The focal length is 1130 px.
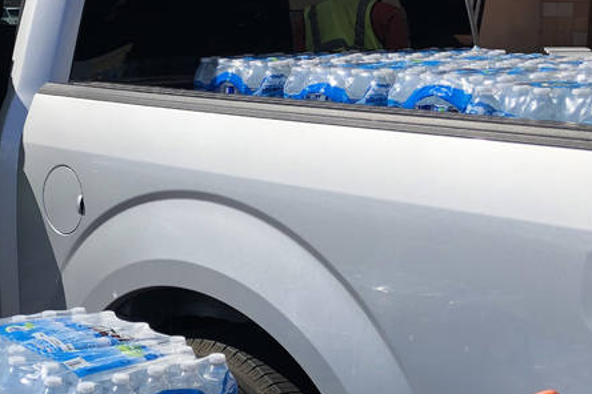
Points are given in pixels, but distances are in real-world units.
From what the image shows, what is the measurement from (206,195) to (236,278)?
0.79 ft

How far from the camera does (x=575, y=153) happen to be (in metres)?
2.10

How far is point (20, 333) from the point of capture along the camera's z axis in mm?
2641

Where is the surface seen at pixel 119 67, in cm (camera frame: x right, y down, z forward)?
(-57, -42, 363)

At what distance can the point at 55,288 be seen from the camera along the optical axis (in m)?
3.26

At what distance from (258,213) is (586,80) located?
3.53ft

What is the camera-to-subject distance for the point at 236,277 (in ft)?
8.63

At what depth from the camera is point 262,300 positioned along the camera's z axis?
257 cm

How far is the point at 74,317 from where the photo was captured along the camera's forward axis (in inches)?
111

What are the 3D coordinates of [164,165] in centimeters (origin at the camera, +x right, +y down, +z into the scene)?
(-33, -8, 284)

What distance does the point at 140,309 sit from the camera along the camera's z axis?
10.2 feet

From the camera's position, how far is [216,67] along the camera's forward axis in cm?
356

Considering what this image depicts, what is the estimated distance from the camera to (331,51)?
4.29 metres

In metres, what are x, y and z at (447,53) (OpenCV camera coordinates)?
(0.51, -0.49, 4.01)
